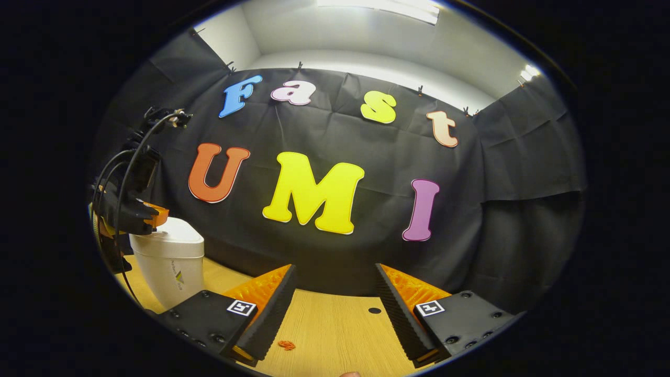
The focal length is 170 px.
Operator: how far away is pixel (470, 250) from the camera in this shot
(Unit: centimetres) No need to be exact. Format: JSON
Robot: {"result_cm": 63}
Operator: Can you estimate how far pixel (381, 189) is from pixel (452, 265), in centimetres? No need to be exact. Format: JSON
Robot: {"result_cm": 60}
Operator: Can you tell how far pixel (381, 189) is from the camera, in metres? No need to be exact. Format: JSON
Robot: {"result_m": 0.68}
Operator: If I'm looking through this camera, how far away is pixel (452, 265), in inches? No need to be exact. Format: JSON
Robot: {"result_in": 25}
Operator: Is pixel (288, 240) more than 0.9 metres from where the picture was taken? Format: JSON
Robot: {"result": false}
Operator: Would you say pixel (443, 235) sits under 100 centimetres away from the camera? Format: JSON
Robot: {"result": true}
